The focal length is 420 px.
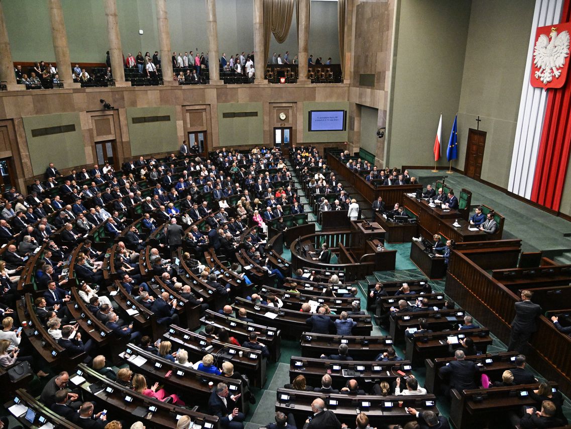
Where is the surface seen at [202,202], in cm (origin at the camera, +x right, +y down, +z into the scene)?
(-272, -40, 1395)

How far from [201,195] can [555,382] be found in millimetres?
11659

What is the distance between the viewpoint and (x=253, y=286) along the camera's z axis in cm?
955

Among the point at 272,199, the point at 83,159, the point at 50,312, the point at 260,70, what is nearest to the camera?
the point at 50,312

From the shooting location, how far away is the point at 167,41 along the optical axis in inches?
791

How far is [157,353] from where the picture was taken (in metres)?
6.72

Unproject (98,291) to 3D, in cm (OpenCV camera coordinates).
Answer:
(-406, 168, 926)

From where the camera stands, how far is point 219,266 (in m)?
10.2

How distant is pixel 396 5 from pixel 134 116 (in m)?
12.5

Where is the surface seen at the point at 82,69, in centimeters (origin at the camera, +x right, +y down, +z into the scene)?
(-974, -697, 2045)

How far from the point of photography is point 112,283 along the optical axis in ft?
30.4

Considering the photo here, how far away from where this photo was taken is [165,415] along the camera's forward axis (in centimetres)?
533

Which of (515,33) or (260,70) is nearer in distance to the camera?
(515,33)

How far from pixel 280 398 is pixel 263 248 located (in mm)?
6106

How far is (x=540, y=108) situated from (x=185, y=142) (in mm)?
15646

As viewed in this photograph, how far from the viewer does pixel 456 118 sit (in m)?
18.3

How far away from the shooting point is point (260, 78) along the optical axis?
74.4 ft

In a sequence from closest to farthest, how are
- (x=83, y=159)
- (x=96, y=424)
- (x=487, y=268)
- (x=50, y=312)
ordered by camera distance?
(x=96, y=424), (x=50, y=312), (x=487, y=268), (x=83, y=159)

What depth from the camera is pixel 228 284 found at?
30.0 ft

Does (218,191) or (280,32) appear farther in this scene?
(280,32)

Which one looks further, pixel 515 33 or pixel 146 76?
pixel 146 76

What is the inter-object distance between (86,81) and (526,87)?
17.1 metres

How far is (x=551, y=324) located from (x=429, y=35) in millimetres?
14207
